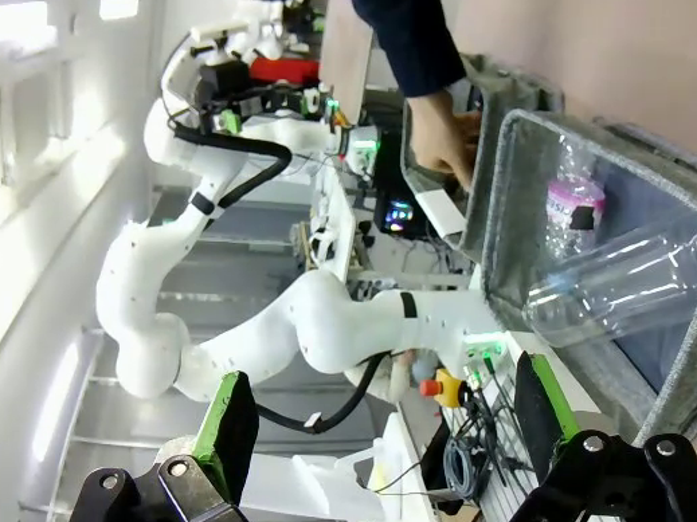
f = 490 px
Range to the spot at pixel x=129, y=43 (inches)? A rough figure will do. It's roughly 164 inches from the lens.
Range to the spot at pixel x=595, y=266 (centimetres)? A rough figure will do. About 43 centimetres.
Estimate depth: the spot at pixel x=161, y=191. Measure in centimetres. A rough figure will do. Looks like 554 centimetres.
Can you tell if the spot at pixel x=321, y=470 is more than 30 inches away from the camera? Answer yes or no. Yes
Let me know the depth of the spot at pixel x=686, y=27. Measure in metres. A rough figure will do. Looks like 0.32 metres.
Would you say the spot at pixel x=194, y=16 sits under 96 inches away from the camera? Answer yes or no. No
